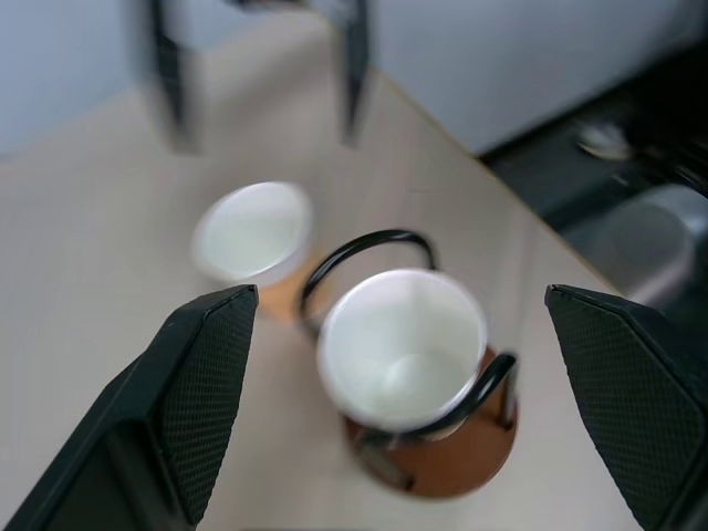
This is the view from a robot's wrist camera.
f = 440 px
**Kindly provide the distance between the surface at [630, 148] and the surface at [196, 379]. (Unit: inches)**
About 49.1 in.

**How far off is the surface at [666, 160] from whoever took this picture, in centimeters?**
100.8 cm.

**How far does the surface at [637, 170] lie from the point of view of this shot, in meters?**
Depth: 1.058 m.

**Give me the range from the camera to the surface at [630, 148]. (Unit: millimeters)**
It's roughly 1054 mm from the lens.

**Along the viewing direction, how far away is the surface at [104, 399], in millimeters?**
Somewhere near 61 mm.

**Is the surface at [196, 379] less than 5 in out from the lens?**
yes

